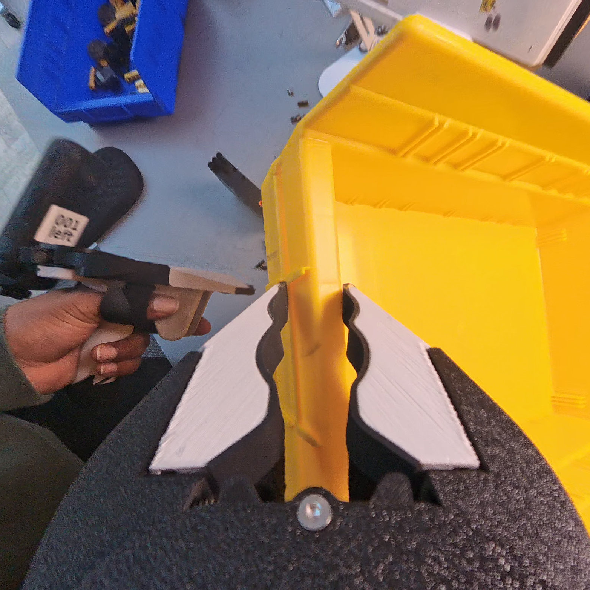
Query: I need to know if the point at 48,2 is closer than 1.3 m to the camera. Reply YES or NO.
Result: YES
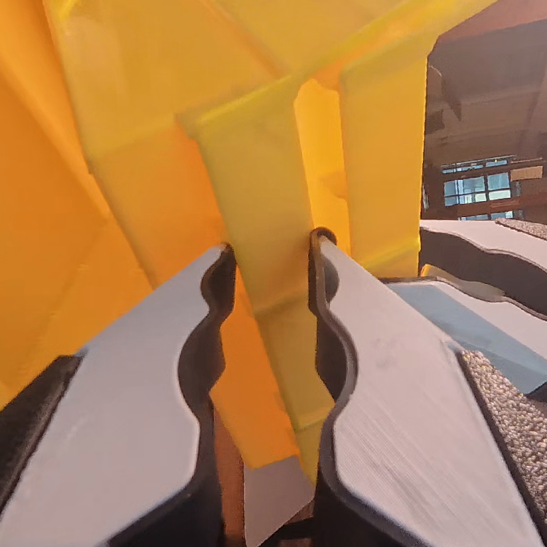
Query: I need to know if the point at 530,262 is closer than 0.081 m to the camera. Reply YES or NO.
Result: NO
